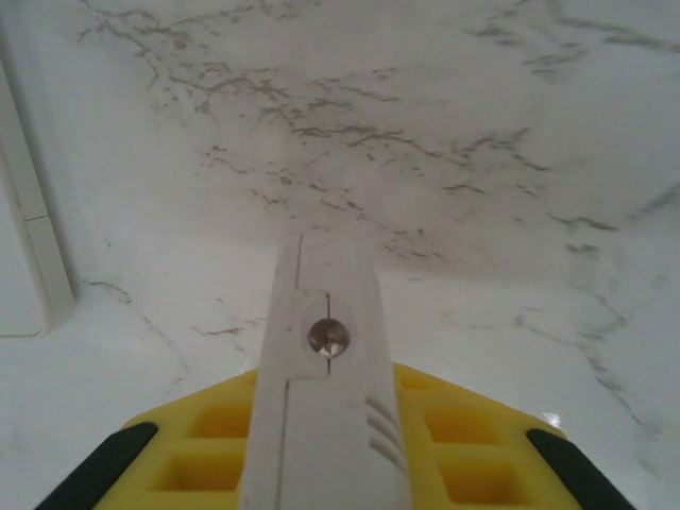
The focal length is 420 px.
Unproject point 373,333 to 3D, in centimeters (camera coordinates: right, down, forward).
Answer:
(0.5, 1.3, 6.5)

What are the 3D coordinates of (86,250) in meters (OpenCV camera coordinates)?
(-0.081, -0.001, 0.133)

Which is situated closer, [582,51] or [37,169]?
[582,51]

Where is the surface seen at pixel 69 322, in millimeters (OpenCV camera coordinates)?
(-93, 24, 143)

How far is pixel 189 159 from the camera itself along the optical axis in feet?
0.389

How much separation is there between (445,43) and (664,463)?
13.0cm

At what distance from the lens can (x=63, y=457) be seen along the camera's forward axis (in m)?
0.162

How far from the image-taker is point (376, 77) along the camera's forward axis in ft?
0.340

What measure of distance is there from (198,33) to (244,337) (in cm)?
8.8

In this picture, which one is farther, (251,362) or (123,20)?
(251,362)

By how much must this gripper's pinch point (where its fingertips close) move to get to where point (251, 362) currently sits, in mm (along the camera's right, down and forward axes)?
(-29, 6, 38)

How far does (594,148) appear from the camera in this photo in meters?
0.099

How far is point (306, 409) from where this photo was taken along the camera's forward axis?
5.4 cm

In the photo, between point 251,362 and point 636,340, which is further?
point 251,362

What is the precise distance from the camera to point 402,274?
0.116m

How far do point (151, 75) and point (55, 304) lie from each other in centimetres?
7.5

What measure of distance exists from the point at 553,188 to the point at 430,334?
0.051 m

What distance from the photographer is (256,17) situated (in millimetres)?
105

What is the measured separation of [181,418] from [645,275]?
11.2 cm

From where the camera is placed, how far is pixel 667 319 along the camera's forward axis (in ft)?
0.350

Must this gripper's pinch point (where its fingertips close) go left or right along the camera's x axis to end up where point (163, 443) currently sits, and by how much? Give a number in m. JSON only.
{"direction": "left", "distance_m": 0.026}

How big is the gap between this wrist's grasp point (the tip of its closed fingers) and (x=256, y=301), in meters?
0.044

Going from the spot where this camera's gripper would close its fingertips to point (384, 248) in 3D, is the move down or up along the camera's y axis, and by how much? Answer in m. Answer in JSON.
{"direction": "up", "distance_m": 0.031}

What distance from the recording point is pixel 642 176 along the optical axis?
0.099 meters

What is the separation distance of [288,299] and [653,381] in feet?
0.352
